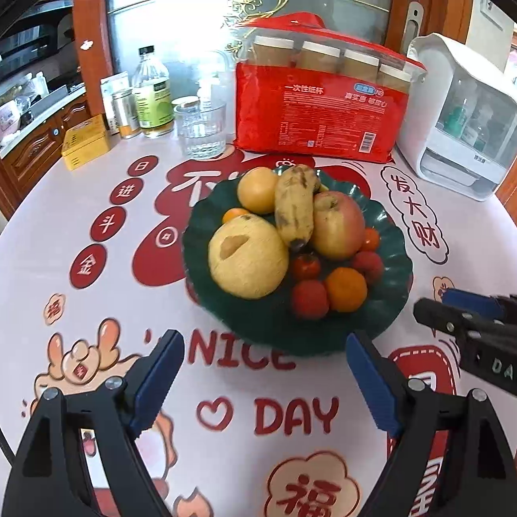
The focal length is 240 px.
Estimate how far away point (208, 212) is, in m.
0.255
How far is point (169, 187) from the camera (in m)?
0.312
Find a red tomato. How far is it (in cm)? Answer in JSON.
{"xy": [306, 266], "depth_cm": 21.1}
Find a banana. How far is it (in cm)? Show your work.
Pixel: (298, 183)
Edge pixels: (274, 204), (313, 210)
Span in pixels = √((313 − 274)² + (210 − 204)²) = 39 px
Physical span ≈ 3.2 cm
Distance from the camera = focal length × physical span ÷ span in pixels = 240 × 3.2 ÷ 39 = 19.7 cm
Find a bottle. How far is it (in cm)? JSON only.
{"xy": [152, 92], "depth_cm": 32.5}
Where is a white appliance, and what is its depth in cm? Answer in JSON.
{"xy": [450, 155], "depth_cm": 29.8}
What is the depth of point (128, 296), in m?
0.219
